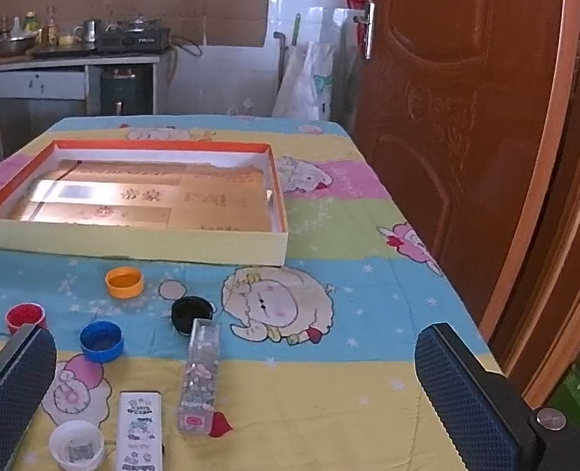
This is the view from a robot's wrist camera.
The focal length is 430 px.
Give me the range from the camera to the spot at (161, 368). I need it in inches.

10.4 inches.

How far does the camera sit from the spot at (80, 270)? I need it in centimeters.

33.9 centimeters.

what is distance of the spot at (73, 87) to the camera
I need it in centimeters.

170.5 centimeters.

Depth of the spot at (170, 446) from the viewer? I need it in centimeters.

21.4 centimeters.

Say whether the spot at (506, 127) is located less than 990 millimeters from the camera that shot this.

Yes.

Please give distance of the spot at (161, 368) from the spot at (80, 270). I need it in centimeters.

13.4 centimeters.

